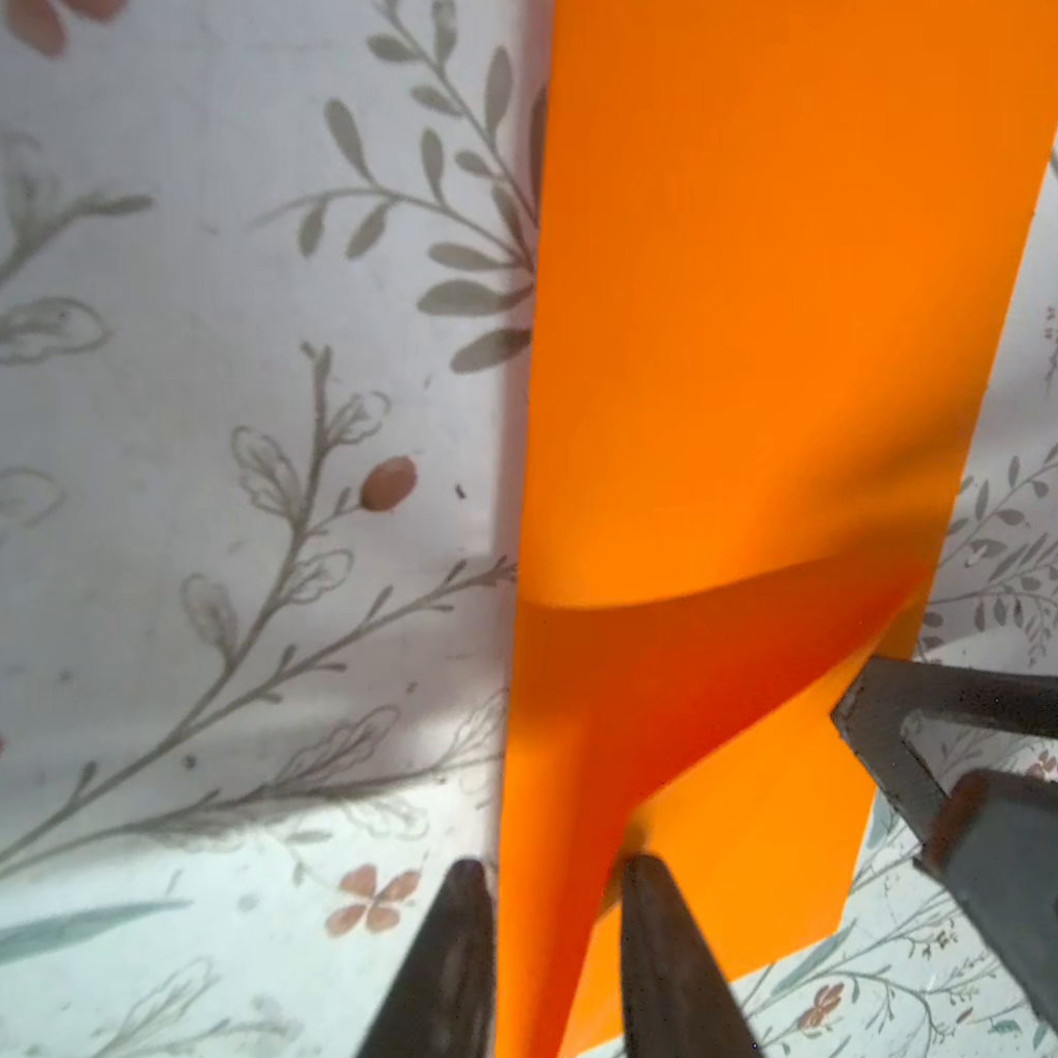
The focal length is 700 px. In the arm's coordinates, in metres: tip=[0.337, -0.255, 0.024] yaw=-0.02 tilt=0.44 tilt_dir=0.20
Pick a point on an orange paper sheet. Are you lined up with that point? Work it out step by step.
Orange paper sheet: pixel (821, 42)
Going straight down, the gripper lands at: (502, 791)
Offset right in the picture ≈ 0.049 m
Offset up in the picture ≈ 0.101 m
Picture right, in the arm's axes = (cos(yaw), sin(yaw)) = (cos(-0.02), sin(-0.02)) = (1.000, -0.020)
Picture up, in the arm's axes = (-sin(yaw), cos(yaw)) = (0.020, 1.000)
Move = offset right × picture right + offset up × picture up = 0.049 × (1.000, -0.020) + 0.101 × (0.020, 1.000) = (0.051, 0.100) m
Goal = tip + move = (0.337, -0.255) + (0.051, 0.100) = (0.388, -0.155) m
Distance to move = √(0.051² + 0.100²) = 0.112 m
Lined up (within 0.02 m)? 0.112 ≥ 0.02, so no
